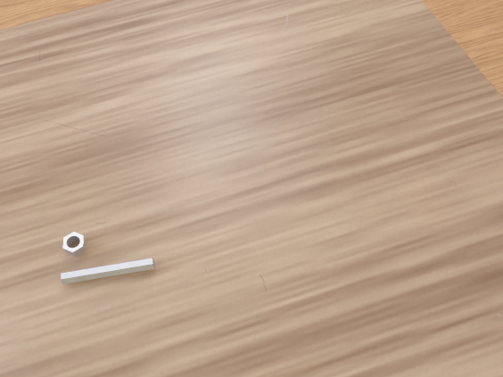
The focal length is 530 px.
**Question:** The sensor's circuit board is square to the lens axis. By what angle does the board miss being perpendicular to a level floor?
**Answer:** about 57°

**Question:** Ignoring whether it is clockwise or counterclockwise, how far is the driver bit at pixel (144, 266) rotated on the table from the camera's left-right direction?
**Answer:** about 11°

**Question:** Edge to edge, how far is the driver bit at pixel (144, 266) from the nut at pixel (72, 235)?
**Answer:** about 0.8cm

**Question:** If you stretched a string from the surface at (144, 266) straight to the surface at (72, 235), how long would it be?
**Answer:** about 3.9cm

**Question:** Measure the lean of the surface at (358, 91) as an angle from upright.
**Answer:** about 90°

